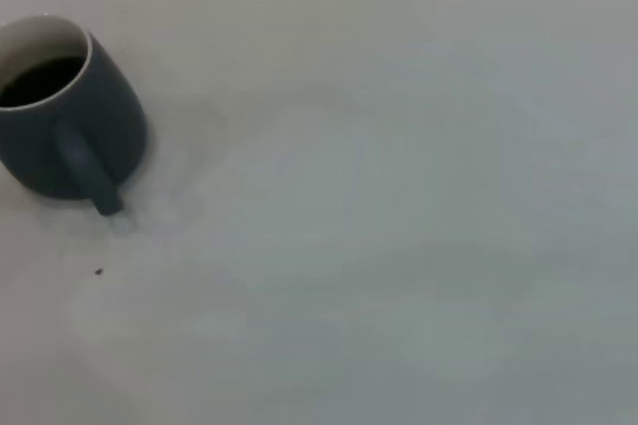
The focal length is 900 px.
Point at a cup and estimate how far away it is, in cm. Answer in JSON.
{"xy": [55, 106], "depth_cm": 52.1}
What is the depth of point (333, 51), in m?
0.656
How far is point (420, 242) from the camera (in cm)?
57.0
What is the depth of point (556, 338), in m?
0.533
